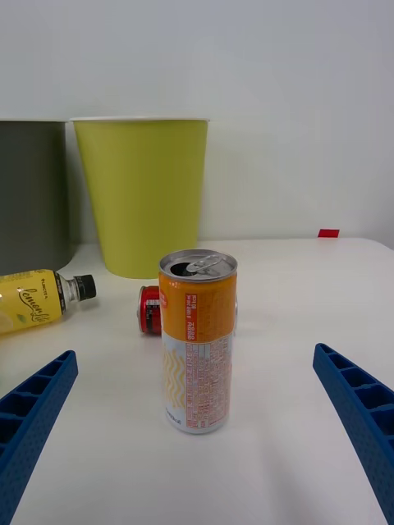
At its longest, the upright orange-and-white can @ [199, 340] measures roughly 5 in.
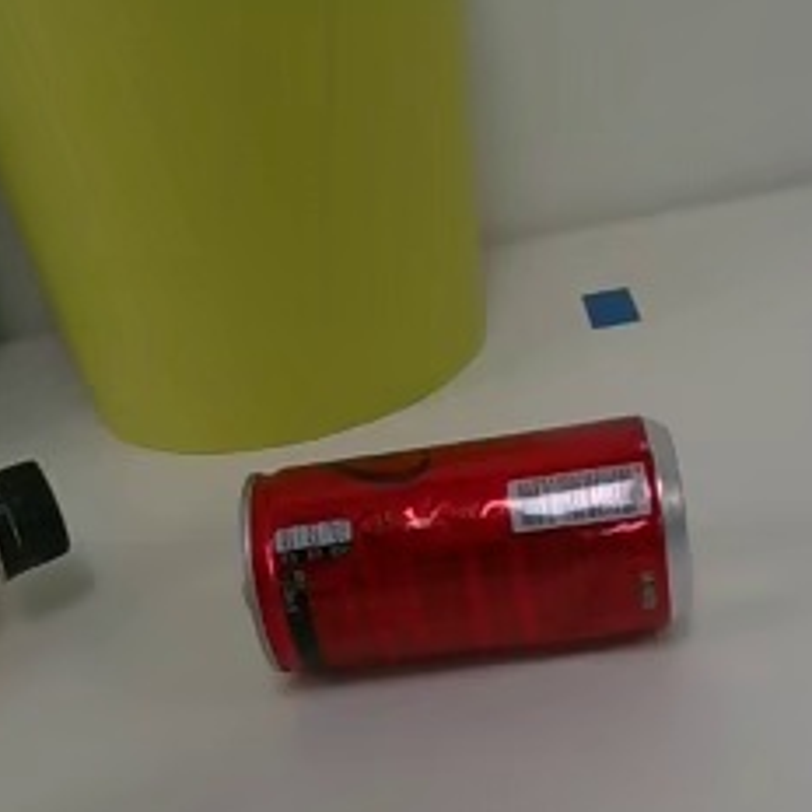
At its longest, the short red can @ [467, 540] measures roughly 4 in.
